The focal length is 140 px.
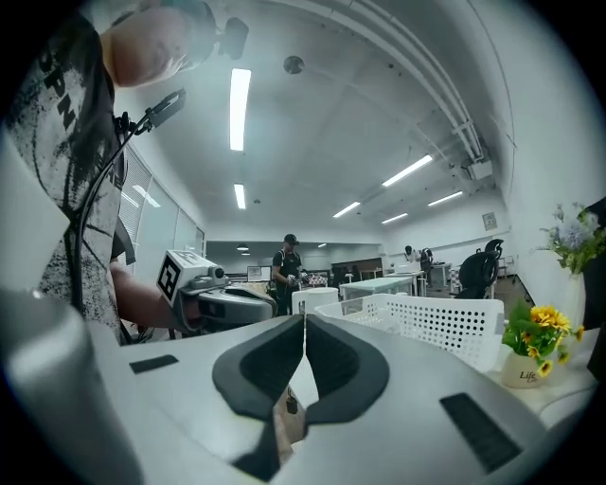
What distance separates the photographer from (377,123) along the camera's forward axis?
2.135 meters

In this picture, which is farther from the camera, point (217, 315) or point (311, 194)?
point (311, 194)

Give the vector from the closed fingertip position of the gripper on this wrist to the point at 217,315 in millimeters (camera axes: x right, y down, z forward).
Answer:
(-102, 36, 46)

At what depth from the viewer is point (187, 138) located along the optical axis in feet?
6.691

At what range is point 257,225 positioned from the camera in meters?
5.167

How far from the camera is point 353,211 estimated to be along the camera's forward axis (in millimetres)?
6069

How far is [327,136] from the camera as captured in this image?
8.469ft

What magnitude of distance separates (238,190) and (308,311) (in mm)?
3245

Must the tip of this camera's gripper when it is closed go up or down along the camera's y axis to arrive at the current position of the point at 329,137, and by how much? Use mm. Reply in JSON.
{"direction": "up", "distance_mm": 2329}

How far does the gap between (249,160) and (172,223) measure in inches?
88.06

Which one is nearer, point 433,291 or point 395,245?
point 433,291

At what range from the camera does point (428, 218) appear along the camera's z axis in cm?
472.9

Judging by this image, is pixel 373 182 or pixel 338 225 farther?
pixel 338 225

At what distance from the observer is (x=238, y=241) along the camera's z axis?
4856 mm

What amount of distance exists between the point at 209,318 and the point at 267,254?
247.26 inches

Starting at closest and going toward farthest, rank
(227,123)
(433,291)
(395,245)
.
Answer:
(227,123) → (433,291) → (395,245)

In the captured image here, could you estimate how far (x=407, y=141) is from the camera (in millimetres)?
2422

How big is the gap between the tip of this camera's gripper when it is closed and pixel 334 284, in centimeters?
480.6

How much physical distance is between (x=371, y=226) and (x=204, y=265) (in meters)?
7.351

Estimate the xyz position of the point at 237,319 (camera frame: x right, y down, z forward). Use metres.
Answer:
(-0.081, 0.090, 0.153)

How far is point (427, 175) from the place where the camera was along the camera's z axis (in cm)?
334.6

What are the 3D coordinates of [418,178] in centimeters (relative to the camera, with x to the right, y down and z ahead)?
(354.1, -208.2, 355.3)

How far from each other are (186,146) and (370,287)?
14.930 feet

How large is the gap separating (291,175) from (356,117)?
2.261 metres

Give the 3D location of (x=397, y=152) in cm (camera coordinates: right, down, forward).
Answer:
(227.4, -229.0, 279.8)

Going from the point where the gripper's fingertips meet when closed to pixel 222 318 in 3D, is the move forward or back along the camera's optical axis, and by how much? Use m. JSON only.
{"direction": "forward", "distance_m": 0.045}

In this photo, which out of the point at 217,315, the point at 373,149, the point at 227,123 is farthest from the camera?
the point at 373,149
